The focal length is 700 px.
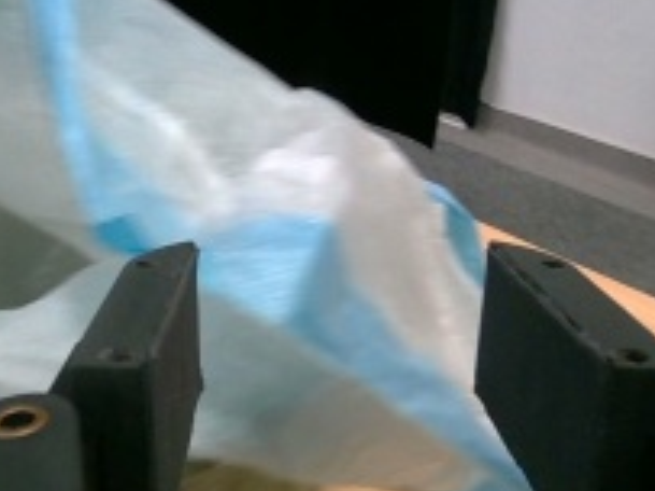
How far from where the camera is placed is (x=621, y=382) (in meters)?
0.074

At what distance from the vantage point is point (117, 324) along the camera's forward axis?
0.270 feet

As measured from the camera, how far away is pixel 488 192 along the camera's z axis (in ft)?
5.917

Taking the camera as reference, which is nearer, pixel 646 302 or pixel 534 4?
pixel 646 302

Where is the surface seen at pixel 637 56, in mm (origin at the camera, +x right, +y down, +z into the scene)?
(724, -444, 1709)

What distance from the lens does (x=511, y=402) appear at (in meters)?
0.097

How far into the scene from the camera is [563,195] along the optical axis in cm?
178.8

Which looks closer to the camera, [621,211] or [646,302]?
[646,302]

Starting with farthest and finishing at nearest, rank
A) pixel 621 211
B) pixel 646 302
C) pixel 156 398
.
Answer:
pixel 621 211 > pixel 646 302 > pixel 156 398

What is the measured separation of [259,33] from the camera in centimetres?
153.4

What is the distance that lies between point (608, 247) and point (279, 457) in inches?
62.17

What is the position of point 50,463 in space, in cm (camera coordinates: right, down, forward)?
(-2.6, 2.0, 6.3)

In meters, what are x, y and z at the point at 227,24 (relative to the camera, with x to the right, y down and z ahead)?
(-0.218, -0.474, 1.501)

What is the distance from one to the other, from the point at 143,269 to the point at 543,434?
0.058 metres

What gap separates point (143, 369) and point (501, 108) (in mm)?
2028

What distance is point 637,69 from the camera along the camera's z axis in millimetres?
1723

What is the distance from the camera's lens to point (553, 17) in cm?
179.6

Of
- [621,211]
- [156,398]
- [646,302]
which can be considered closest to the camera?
[156,398]

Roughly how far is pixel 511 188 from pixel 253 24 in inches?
30.15

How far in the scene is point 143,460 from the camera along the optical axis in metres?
0.076

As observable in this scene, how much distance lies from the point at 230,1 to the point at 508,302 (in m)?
1.487

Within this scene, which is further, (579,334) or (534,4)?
(534,4)

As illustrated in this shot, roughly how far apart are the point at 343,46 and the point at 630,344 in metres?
1.522
